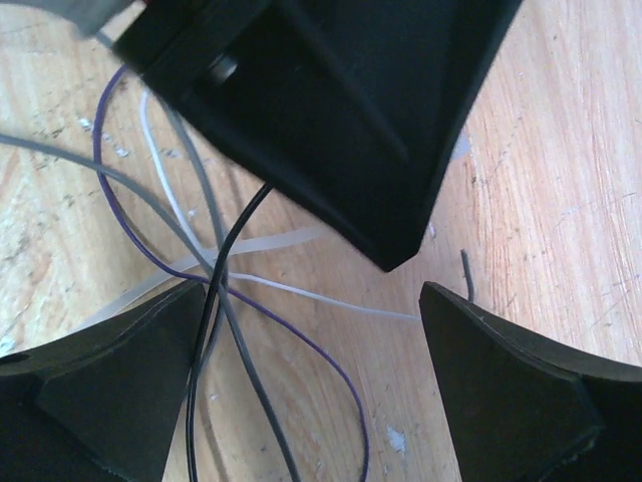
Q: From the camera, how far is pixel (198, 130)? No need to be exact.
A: 6 cm.
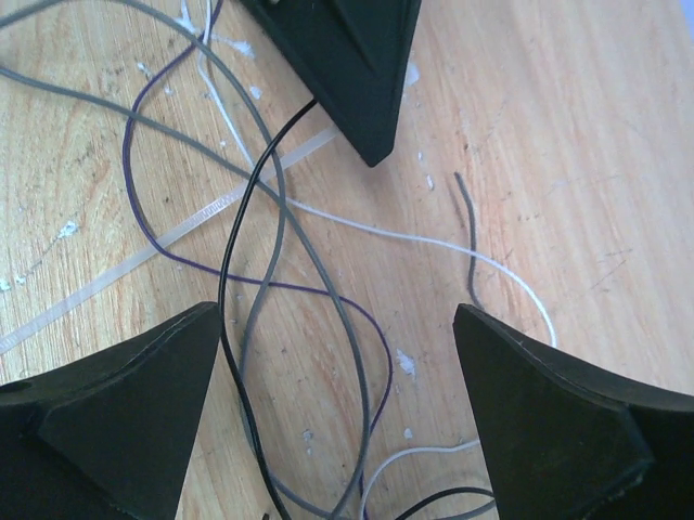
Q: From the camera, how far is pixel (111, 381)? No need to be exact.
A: 8 cm.
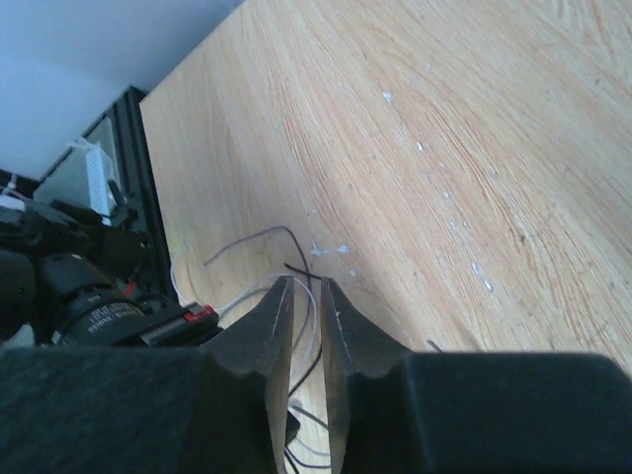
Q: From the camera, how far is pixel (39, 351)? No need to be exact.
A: 3 cm.
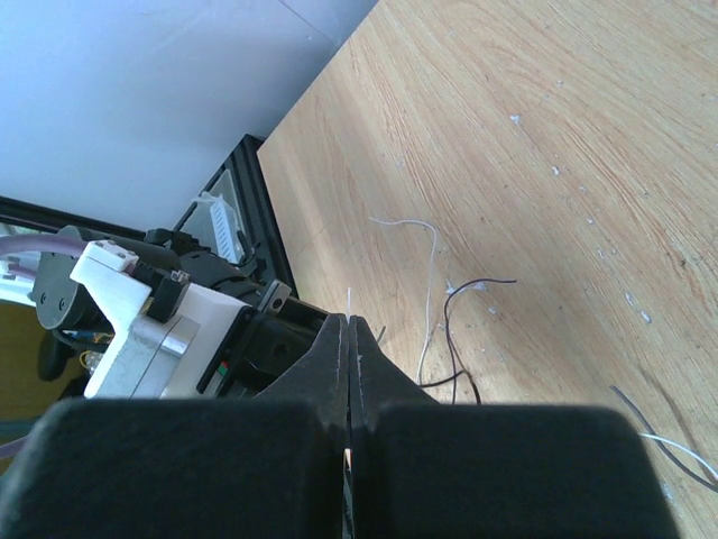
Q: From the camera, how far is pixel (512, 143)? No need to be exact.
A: 39 cm.
